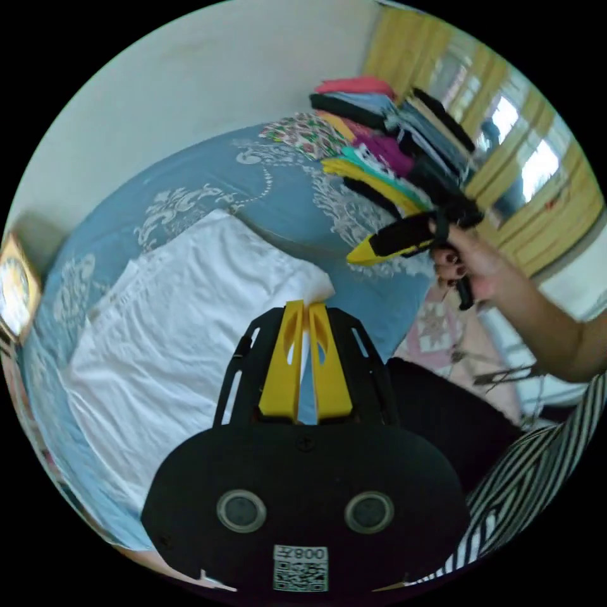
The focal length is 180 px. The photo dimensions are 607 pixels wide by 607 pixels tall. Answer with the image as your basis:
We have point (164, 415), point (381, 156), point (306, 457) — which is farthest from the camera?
point (381, 156)

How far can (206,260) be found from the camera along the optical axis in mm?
331

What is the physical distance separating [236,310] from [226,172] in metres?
0.513

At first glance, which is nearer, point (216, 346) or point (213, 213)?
point (216, 346)

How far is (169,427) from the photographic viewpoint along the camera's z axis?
0.217m

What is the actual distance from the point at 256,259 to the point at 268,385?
31.9 cm

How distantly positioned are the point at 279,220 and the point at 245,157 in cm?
39.7

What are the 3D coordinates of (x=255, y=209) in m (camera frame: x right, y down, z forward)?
(-0.140, -0.268, 0.426)

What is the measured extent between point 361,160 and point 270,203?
0.350 m

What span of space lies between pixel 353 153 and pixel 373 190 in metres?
0.150

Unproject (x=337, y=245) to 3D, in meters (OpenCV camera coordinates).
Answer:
(0.079, -0.158, 0.427)

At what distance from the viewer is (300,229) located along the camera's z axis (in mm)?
427

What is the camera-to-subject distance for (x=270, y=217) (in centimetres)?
42.6

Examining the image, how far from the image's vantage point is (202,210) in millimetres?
397

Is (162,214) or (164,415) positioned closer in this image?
(164,415)

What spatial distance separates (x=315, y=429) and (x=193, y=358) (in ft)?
1.019

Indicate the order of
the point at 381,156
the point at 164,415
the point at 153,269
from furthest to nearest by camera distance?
1. the point at 381,156
2. the point at 153,269
3. the point at 164,415

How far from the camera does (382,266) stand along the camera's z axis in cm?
42.1

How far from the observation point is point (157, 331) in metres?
0.273

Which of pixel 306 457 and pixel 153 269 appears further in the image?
pixel 153 269

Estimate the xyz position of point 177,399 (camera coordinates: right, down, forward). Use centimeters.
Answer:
(-23.3, 16.5, 24.4)

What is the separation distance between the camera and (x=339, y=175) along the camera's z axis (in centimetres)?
53.5

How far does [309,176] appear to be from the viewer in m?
0.513
